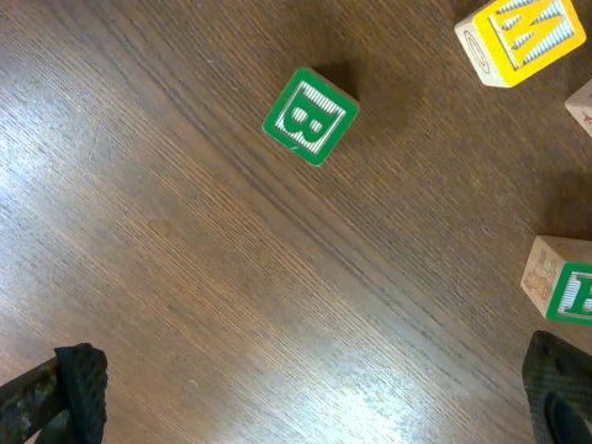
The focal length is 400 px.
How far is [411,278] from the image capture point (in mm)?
215

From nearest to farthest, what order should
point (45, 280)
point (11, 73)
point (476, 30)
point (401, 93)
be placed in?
point (476, 30), point (401, 93), point (11, 73), point (45, 280)

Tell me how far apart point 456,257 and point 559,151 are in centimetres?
6.8

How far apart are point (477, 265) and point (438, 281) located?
0.02 metres

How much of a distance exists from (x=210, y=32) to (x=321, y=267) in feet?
0.43

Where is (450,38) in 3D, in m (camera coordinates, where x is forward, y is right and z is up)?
(0.173, 0.068, 0.080)

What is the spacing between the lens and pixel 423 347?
8.99 inches

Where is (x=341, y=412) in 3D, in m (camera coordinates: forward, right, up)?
(0.254, 0.029, -0.122)

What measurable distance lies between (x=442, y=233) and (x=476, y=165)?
38 millimetres

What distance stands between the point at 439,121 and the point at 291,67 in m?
0.07

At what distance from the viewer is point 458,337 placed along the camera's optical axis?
22.3 centimetres

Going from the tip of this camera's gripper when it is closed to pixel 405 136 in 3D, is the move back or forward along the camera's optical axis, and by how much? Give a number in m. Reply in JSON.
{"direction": "forward", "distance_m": 0.095}

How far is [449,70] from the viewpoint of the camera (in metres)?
0.18

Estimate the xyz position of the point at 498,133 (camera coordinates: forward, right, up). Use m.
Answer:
(0.183, 0.094, 0.041)

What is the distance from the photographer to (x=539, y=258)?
0.19m

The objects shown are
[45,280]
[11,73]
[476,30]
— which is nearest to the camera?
[476,30]

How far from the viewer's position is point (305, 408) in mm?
258

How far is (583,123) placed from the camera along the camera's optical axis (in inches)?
6.75

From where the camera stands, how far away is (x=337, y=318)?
23.1cm

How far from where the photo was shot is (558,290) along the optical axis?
0.17m

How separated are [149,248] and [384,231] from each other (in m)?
0.13

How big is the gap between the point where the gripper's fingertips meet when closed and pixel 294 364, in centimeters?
16.1

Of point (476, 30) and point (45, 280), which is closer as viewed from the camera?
point (476, 30)

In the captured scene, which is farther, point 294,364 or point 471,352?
point 294,364

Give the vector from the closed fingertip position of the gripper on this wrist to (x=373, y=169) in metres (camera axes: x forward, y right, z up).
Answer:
(0.103, 0.037, 0.060)

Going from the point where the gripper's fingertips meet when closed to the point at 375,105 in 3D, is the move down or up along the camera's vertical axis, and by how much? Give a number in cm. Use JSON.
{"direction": "up", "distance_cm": 8.9}

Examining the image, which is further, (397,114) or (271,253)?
(271,253)
